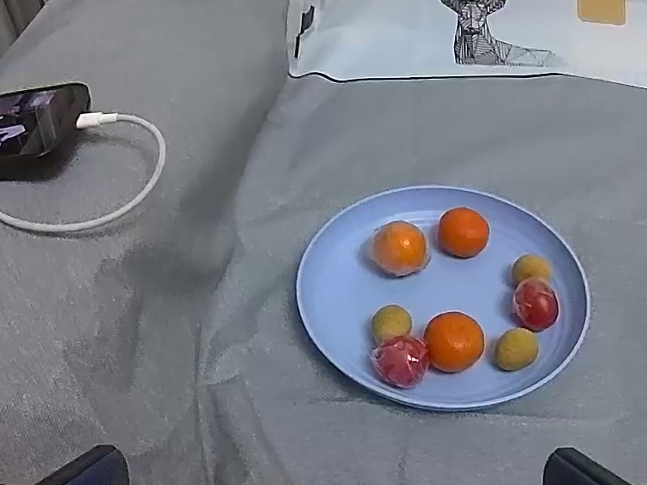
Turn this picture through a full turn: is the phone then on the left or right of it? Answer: left
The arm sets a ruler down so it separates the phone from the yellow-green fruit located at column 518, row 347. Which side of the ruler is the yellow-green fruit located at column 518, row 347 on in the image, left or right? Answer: right
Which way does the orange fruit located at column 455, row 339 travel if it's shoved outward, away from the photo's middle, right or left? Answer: right
